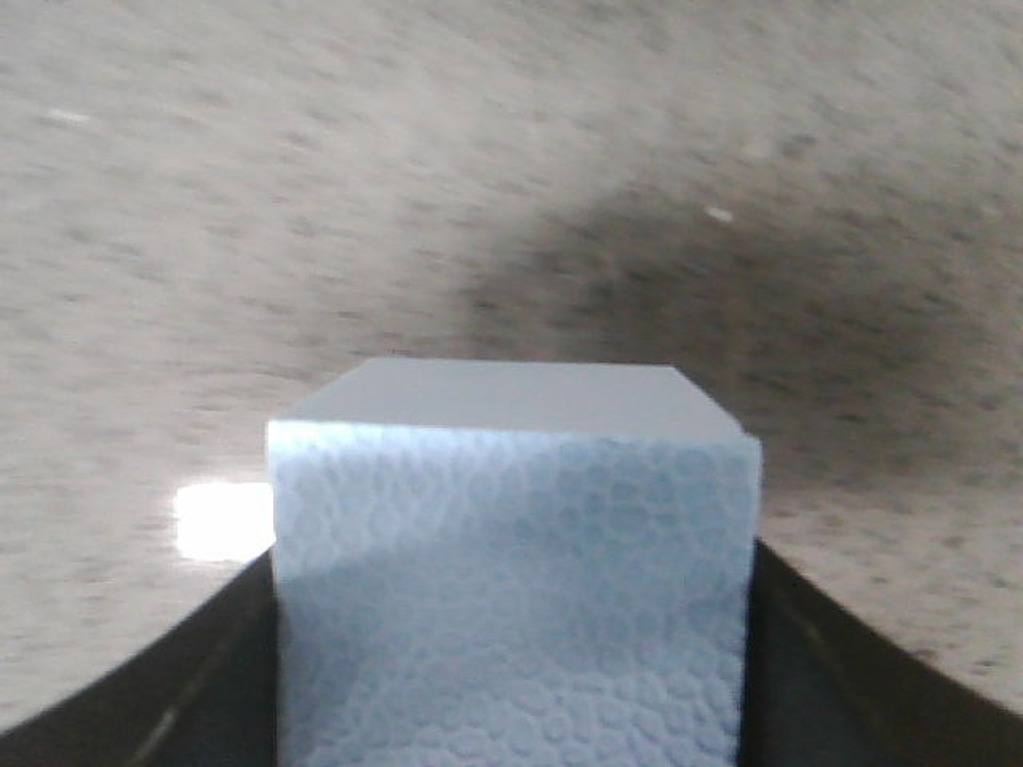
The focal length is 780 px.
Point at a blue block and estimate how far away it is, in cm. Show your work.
Location: (513, 552)
Edge pixels: (274, 563), (750, 563)
Apparent size = 750 - 274 = 476 px
True size: about 5.6 cm
Depth = focal length * true size / apparent size = 780 * 5.6 / 476 = 9.2 cm
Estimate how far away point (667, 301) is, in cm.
18.4
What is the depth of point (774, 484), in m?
0.187
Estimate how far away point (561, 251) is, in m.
0.184
